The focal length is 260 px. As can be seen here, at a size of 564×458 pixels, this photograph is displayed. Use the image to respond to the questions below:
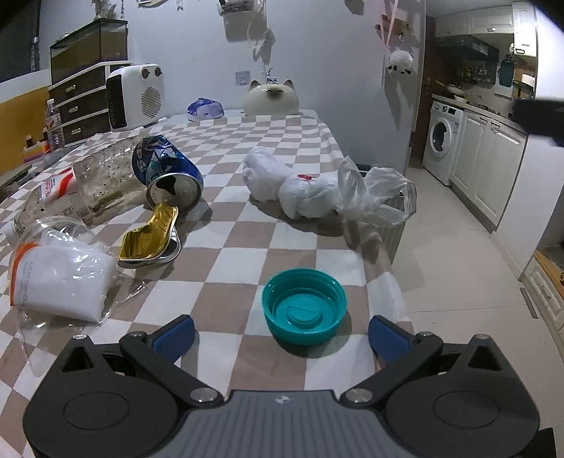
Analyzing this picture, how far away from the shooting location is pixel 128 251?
0.167 metres

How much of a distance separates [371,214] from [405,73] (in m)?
0.881

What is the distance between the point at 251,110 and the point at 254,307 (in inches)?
28.03

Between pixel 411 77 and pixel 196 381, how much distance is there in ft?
3.551

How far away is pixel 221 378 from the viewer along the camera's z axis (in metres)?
0.125

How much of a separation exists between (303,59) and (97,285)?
955 mm

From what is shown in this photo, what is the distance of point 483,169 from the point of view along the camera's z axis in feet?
5.151

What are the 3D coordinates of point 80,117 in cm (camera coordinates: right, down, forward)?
(-74.6, -52.0, 65.8)

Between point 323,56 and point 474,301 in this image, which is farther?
point 474,301

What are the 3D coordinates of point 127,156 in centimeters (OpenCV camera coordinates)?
(-17.7, -11.7, 25.1)

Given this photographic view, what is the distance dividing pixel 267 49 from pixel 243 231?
0.873 metres

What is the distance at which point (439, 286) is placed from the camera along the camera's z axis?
3.896 ft

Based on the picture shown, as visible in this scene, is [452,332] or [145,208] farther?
[452,332]

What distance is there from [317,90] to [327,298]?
2.996 ft

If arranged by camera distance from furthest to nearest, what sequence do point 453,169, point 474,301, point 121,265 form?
point 453,169
point 474,301
point 121,265

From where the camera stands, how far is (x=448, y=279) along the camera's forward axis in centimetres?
122.5

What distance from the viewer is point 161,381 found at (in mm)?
63

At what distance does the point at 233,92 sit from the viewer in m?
0.834

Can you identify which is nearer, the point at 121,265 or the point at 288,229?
the point at 121,265

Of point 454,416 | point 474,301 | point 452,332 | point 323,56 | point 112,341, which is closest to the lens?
point 454,416

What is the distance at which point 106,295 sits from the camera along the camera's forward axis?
16.6cm

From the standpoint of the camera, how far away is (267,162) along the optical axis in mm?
242

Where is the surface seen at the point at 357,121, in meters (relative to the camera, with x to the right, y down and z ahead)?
(0.291, -0.515, 0.869)
